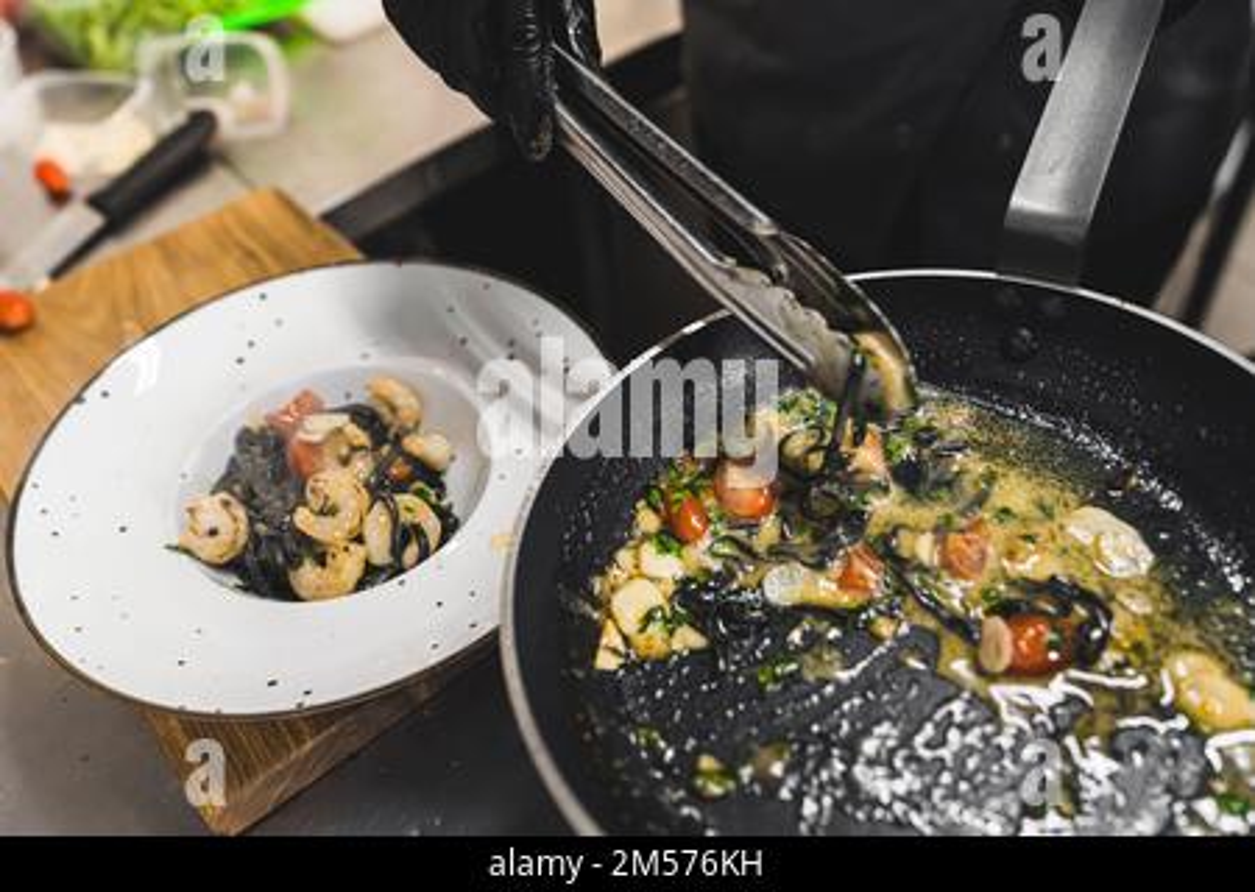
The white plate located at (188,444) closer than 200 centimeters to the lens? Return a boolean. True
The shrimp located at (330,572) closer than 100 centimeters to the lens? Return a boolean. True
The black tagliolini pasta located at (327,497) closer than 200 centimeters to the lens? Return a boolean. True
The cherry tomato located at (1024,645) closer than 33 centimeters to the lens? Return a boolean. False
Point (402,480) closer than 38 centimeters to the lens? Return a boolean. False
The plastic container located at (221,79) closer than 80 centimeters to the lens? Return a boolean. False
